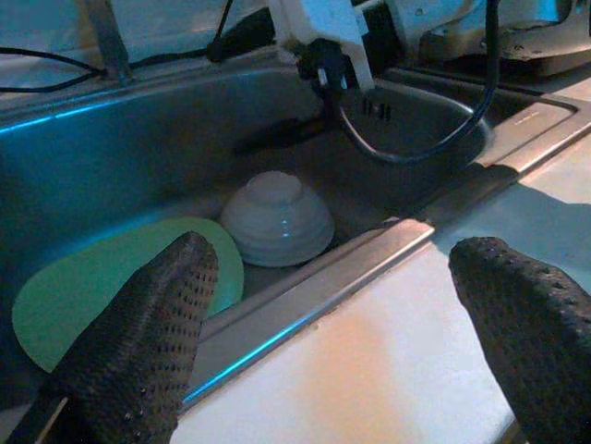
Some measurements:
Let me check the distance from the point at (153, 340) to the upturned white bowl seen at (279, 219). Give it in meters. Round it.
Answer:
About 0.38 meters apart.
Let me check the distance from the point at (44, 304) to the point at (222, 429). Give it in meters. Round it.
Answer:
About 0.34 meters apart.
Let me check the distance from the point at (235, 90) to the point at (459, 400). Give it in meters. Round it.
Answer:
About 0.44 meters apart.
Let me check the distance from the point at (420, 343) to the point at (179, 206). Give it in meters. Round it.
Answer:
About 0.41 meters apart.
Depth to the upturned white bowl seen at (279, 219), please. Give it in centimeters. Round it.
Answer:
Approximately 44 centimeters.
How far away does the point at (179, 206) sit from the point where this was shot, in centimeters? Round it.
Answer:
Somewhere near 50 centimeters.
